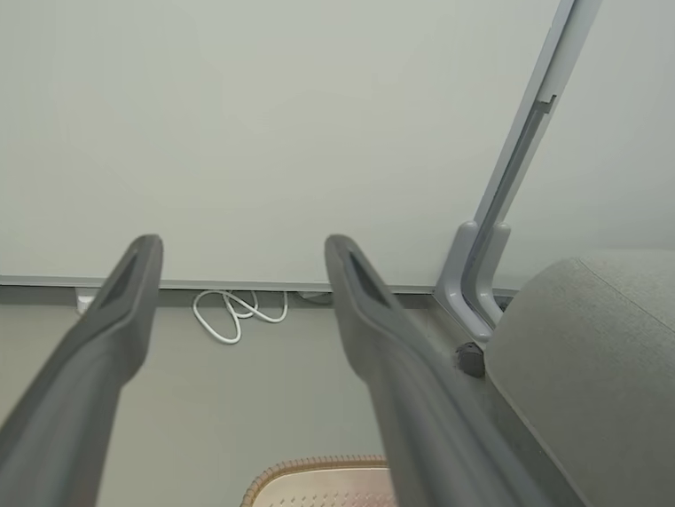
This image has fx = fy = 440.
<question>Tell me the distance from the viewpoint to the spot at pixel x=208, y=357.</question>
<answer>76.7 cm</answer>
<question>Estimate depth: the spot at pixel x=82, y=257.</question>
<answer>71.5 cm</answer>
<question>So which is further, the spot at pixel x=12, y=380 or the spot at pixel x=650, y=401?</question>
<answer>the spot at pixel x=12, y=380</answer>
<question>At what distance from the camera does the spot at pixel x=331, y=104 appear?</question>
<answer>71.3 cm</answer>
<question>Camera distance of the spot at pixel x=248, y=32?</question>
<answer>61.1 cm</answer>
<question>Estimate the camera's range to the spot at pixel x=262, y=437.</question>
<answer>66.5 cm</answer>
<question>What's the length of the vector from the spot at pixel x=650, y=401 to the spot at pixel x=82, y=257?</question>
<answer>81.3 cm</answer>
